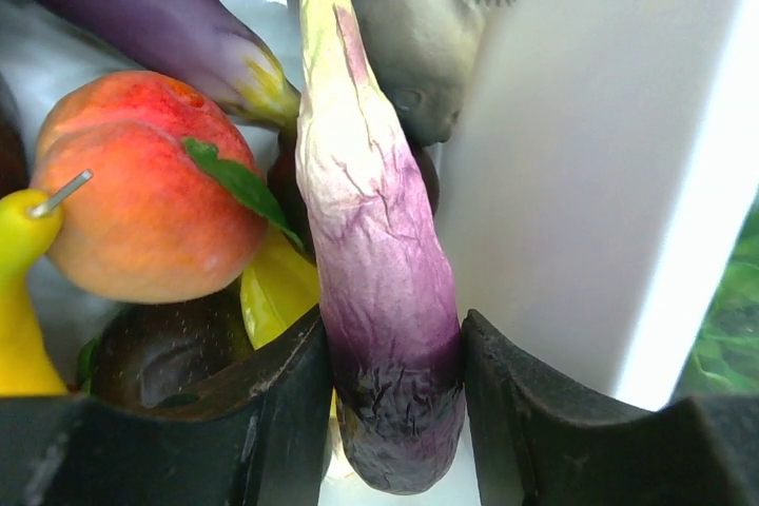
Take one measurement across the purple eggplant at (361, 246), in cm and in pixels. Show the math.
Actual size ≈ 2.9 cm
Endpoints: (316, 254), (435, 234)
Size in the image = √((435 - 316)² + (254 - 234)²) = 121 px
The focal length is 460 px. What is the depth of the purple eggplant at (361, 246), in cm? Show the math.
Depth = focal length × actual size / size in the image = 460 × 2.9 / 121 = 11.0 cm
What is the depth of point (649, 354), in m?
0.102
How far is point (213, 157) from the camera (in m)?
0.138
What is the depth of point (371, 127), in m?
0.100
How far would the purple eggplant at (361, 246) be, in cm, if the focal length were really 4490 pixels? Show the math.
Depth = focal length × actual size / size in the image = 4490 × 2.9 / 121 = 107.6 cm
